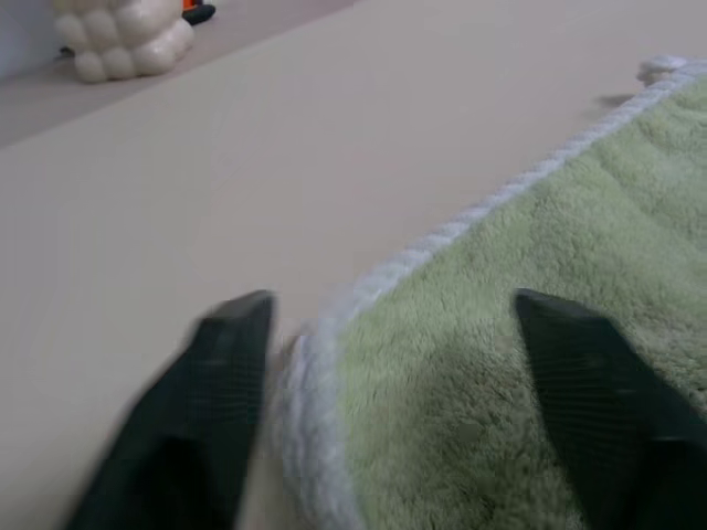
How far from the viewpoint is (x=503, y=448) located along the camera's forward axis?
0.09 m

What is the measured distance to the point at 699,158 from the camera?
0.523ft

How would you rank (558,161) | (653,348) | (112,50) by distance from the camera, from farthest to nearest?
1. (112,50)
2. (558,161)
3. (653,348)

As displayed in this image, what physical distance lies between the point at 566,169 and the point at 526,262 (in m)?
0.05

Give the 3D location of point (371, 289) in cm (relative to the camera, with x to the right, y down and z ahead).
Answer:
(0.5, 0.6, 11.9)

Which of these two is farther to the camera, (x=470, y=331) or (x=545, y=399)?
(x=470, y=331)

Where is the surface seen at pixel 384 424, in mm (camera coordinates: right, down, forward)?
(7, 35, 95)

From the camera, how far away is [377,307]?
11.7 centimetres

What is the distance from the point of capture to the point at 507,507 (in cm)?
8.2

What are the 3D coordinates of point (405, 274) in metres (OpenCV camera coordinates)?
(0.015, 0.002, 0.125)

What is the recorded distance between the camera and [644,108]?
186mm

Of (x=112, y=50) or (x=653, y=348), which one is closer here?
(x=653, y=348)

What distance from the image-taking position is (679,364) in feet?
0.33

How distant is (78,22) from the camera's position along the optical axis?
1.130 feet

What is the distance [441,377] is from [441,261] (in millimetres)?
39

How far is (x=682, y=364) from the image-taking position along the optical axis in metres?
0.10

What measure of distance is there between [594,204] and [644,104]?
82 mm

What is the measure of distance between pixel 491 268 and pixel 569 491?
63 mm

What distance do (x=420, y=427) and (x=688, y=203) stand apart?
0.12 metres

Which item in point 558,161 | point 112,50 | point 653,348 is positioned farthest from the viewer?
point 112,50

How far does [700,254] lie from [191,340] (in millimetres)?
139

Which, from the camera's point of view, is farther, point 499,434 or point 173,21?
point 173,21

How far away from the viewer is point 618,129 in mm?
178
